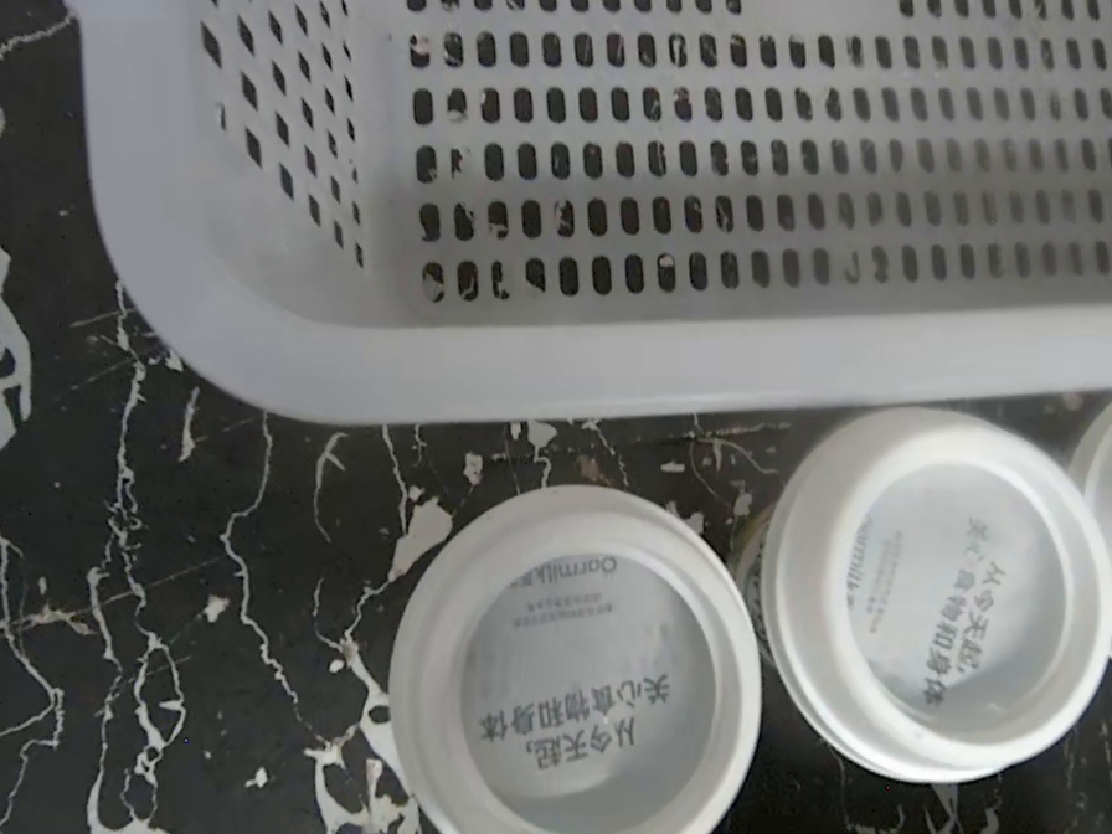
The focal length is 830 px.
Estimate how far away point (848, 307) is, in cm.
24.2
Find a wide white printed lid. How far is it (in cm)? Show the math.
Location: (572, 680)
Edge pixels: (392, 690), (758, 690)
Size in pixels = 758 - 392 = 366 px
True size ≈ 6.9 cm
Depth = focal length · true size / size in pixels = 830 · 6.9 / 366 = 15.6 cm
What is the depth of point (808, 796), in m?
0.234
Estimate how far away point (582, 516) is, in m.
0.160
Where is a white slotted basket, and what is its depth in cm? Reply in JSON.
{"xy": [622, 75], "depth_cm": 24.0}
